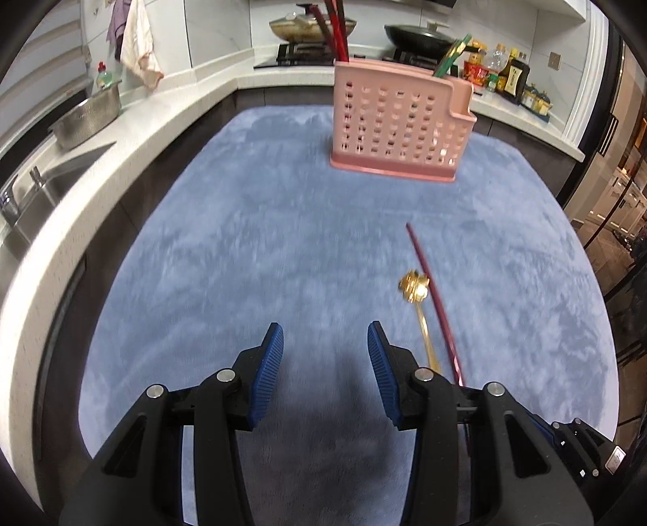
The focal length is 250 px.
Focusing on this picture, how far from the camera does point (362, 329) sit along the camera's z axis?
193 mm

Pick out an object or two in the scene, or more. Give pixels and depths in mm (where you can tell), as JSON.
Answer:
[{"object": "pink perforated holder", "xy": [398, 121], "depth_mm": 249}, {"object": "steel colander", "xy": [87, 117]}, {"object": "sink", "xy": [60, 177]}, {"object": "spoon", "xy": [421, 315], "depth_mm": 199}, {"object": "white counter", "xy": [134, 134], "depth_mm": 312}]

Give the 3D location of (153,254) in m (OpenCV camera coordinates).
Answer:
(-0.191, -0.009, 0.231)

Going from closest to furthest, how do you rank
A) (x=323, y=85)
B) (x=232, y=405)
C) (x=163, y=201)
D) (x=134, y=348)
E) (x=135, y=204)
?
(x=232, y=405) → (x=134, y=348) → (x=163, y=201) → (x=135, y=204) → (x=323, y=85)

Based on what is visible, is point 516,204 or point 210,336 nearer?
point 210,336

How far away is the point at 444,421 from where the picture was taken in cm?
5.1

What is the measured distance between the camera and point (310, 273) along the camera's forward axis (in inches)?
8.72

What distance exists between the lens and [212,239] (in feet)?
0.798

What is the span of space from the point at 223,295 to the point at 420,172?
28.6 centimetres

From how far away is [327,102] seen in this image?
598 millimetres

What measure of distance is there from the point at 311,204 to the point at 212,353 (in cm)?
18.5

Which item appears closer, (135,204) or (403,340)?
(403,340)

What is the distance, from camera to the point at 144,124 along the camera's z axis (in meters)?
0.337

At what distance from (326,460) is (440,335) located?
135mm

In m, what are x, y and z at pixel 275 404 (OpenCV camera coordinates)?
(-0.036, 0.102, 0.157)

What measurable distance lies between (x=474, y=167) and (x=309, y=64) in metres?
0.585

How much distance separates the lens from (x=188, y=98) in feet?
1.343

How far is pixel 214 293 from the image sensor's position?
207 mm
